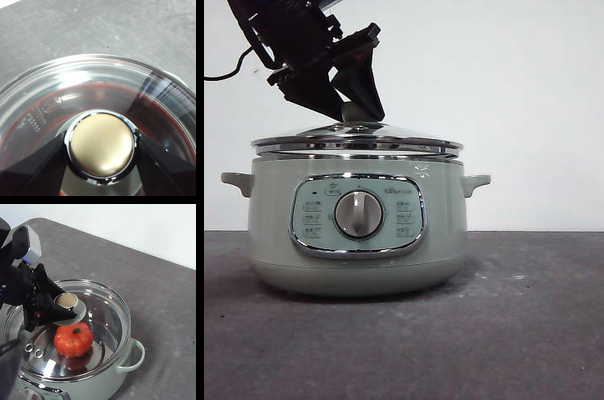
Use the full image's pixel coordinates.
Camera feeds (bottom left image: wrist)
the pumpkin @ [73, 339] forward separation from the fingertips along the approach axis	345 millimeters
the pumpkin @ [73, 339] left-right relation to gripper	Left
